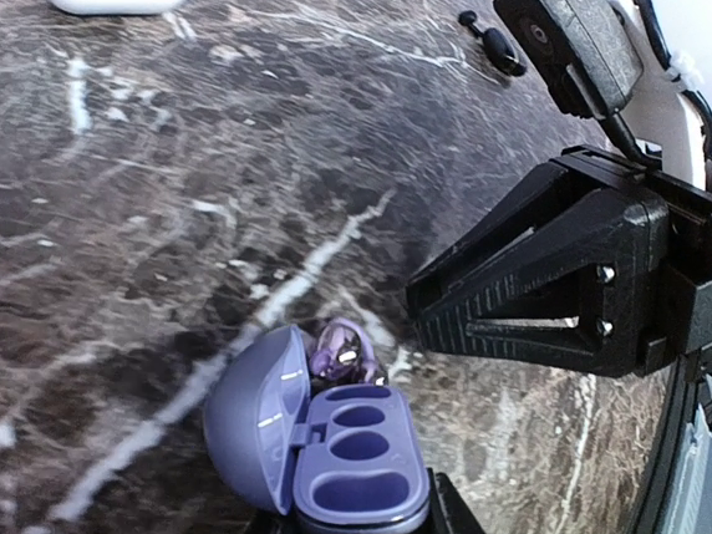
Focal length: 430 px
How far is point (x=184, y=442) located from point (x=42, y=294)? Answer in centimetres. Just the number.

6

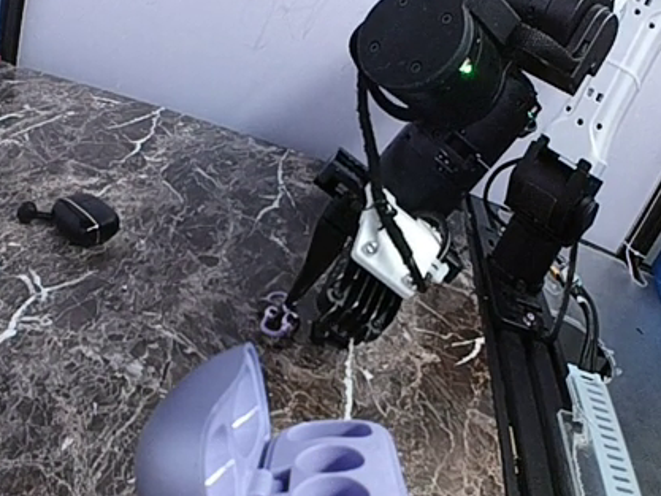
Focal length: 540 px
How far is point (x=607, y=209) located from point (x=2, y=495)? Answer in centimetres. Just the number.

79

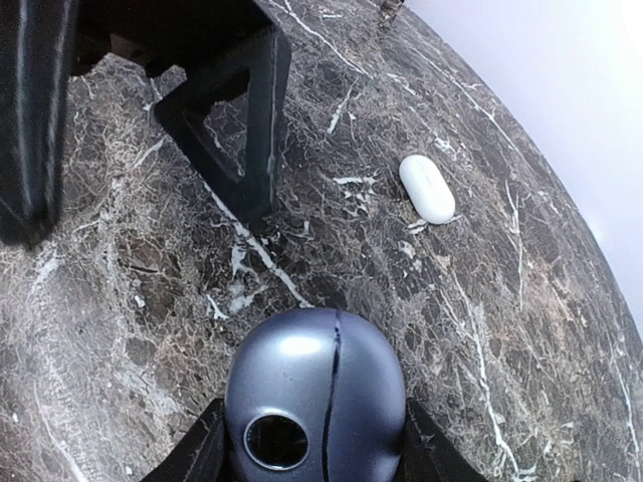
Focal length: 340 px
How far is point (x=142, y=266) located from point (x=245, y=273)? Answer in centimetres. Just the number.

6

